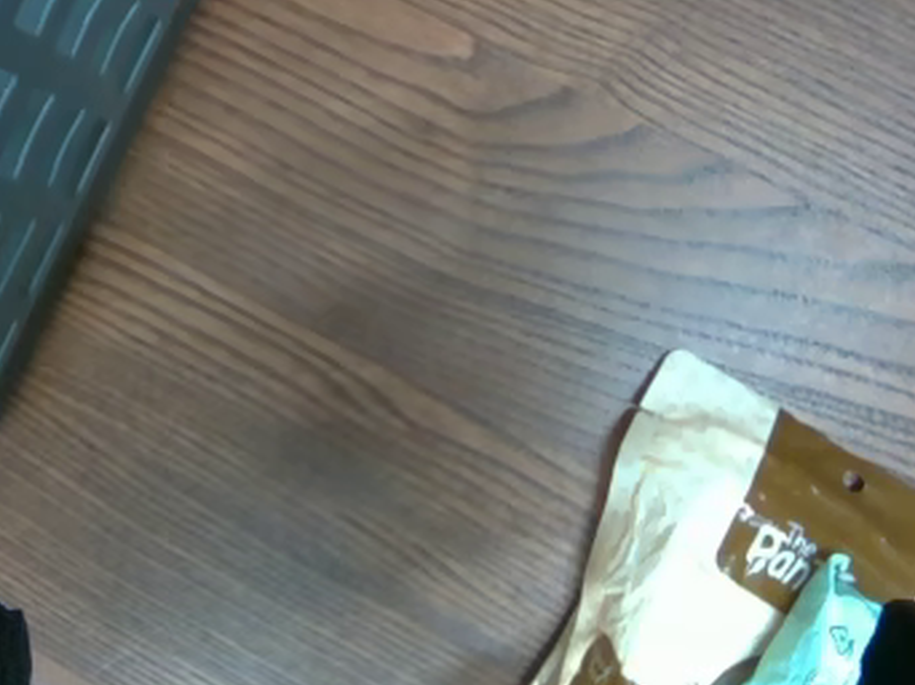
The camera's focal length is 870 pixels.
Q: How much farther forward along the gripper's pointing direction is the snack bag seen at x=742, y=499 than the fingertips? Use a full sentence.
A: To be level with the snack bag seen at x=742, y=499, the gripper must still advance 18.1 centimetres.
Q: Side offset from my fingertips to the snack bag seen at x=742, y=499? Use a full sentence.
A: The lateral move that lines the hand up with the snack bag seen at x=742, y=499 is 11.1 centimetres to the right.
